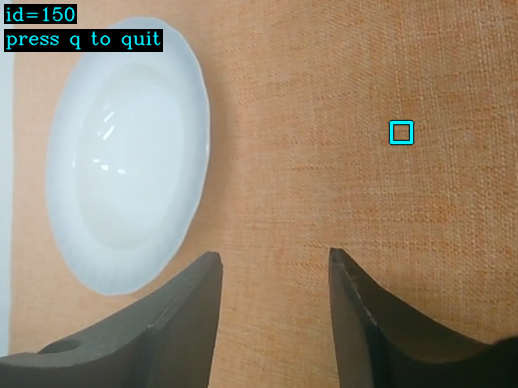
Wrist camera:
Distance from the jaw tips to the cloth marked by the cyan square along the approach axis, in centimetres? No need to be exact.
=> About 7 cm.
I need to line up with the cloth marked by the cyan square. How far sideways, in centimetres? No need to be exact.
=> Right 6 cm.
